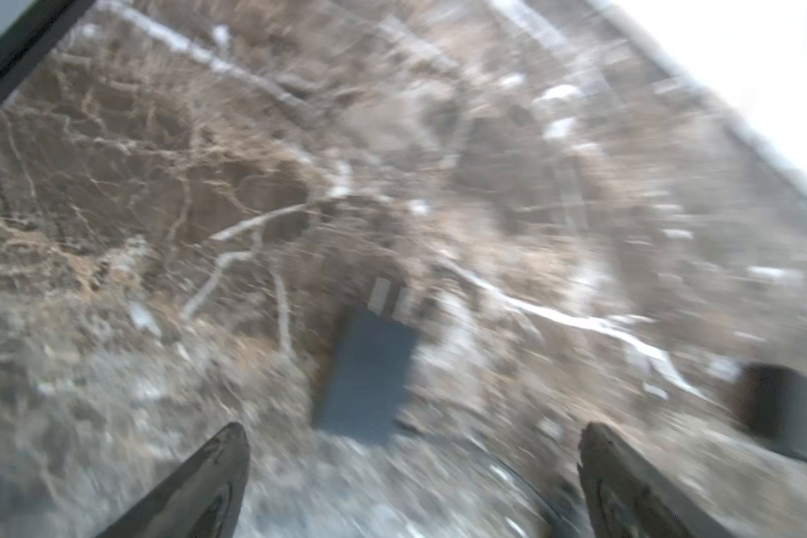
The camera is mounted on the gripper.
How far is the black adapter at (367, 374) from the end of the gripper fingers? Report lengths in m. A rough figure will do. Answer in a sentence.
I'd put it at 0.05 m.

